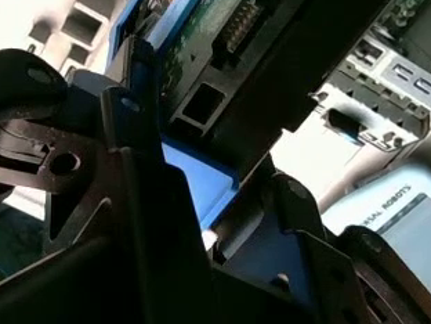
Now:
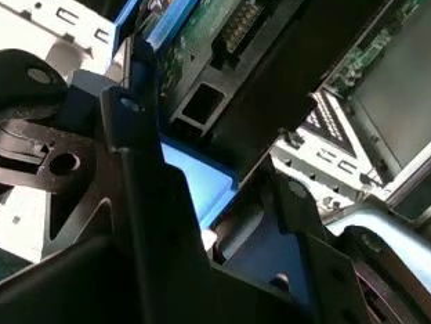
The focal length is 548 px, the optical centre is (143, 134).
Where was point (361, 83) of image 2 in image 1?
[413, 23]
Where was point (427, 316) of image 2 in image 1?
on the gripper
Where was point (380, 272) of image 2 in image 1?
on the gripper
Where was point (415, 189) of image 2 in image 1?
out of view
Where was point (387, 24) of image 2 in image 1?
out of view
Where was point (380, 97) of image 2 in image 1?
out of view
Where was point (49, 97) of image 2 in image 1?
on the gripper
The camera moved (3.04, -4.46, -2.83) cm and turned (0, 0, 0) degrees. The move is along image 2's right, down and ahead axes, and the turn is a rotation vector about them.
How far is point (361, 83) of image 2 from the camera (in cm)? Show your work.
In image 1: (413, 23)
Lens distortion: small
Without the rotation = (413, 23) rotated by (0, 0, 0) degrees = (413, 23)
Parallax in y = 23 - 83 = -60 px
Pixels from centre = 23 - 134 = -111 px
Depth = (focal length × move down - pixels from centre × move ahead) / parallax = (548 × (-4.46) - (-111) × (-2.83)) / (-60) = (-2444.08 - 314.13) / (-60) = -2758.21 / (-60) = 46.0 cm
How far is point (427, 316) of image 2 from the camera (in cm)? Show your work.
In image 1: it moves with the camera, so can't triangulate
Depth by eye ≈ 10.7 cm
